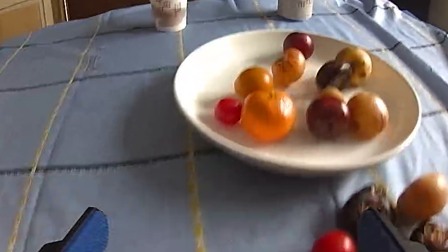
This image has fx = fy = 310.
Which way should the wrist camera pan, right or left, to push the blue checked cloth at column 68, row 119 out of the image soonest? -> right
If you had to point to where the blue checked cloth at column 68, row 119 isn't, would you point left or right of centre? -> right
